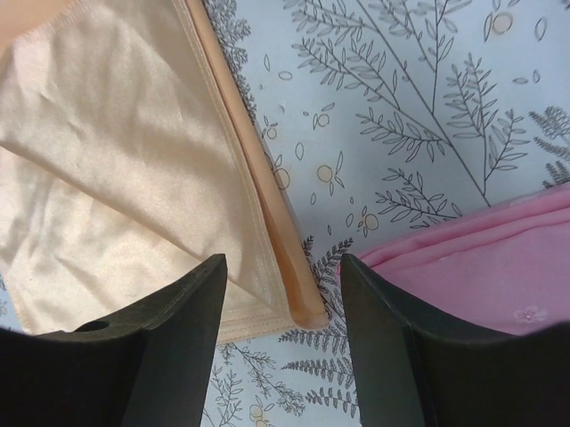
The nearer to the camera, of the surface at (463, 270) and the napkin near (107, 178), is the surface at (463, 270).
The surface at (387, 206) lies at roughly 6.7 inches from the camera.
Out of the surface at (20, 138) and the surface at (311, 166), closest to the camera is the surface at (311, 166).
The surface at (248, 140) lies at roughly 7.5 inches from the camera.
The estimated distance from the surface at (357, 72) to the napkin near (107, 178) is 6.7 inches.
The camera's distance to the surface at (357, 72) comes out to 6.5 inches.
